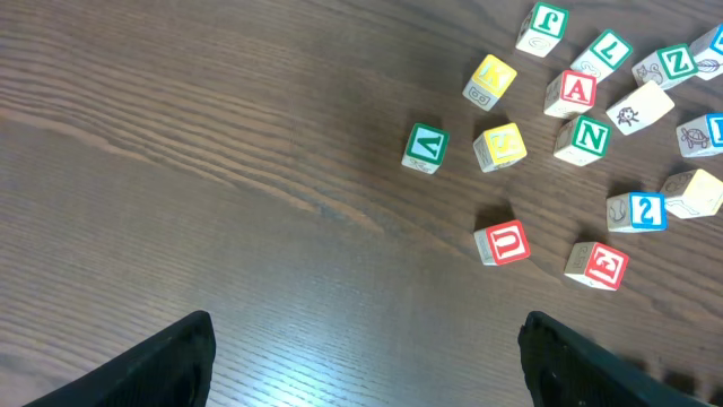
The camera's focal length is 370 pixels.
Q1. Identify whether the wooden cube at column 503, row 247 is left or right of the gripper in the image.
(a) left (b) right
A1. (b) right

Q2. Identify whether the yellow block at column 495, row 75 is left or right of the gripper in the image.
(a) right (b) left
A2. (a) right

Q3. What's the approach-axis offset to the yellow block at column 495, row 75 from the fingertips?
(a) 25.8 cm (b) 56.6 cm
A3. (a) 25.8 cm

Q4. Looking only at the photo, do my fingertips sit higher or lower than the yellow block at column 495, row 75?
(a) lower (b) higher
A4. (a) lower

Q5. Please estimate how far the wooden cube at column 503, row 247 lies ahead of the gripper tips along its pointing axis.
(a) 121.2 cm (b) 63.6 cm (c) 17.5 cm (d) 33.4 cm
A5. (c) 17.5 cm

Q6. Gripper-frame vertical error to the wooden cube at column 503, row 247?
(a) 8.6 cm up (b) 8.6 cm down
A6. (b) 8.6 cm down

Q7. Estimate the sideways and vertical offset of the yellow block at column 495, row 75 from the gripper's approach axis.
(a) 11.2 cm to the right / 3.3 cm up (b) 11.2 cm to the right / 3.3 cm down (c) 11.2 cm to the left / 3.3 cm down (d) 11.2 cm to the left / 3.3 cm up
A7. (a) 11.2 cm to the right / 3.3 cm up

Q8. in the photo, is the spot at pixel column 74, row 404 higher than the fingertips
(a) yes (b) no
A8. (b) no

